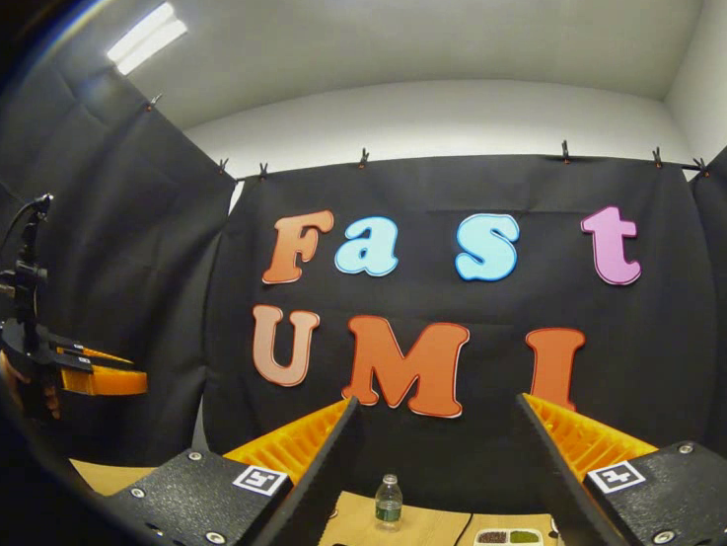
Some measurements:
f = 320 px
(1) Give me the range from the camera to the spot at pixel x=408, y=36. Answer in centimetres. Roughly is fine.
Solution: 203
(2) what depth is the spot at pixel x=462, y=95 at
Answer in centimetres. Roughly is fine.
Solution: 244
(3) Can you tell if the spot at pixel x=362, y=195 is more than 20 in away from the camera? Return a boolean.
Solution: True
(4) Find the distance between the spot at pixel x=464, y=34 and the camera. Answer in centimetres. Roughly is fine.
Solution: 190
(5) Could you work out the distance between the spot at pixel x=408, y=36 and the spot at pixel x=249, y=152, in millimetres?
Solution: 2009
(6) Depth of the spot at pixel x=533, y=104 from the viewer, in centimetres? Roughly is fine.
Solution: 218
